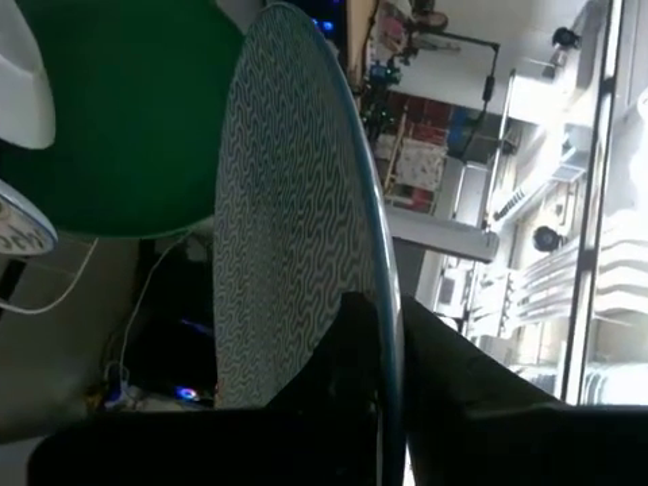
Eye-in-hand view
pixel x=401, y=348 depth from viewpoint: 8.3 cm
excess range of pixel x=141, y=326 relative to pixel x=168, y=80: 199.5 cm
camera range to pixel x=62, y=398: 199.8 cm
